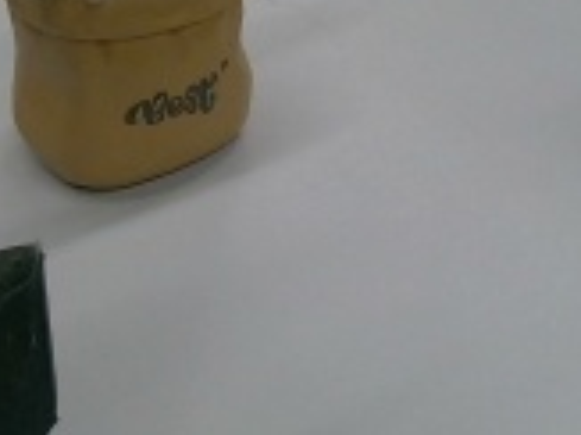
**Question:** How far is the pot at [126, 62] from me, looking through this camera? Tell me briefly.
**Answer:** Depth: 9.3 in.

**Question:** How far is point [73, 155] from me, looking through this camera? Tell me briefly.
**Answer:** Depth: 10.1 in.

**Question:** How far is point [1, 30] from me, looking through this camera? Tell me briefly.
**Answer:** Depth: 13.6 in.

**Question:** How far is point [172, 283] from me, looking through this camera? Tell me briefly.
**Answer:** Depth: 9.5 in.

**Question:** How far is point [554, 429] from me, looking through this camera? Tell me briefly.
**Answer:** Depth: 8.2 in.

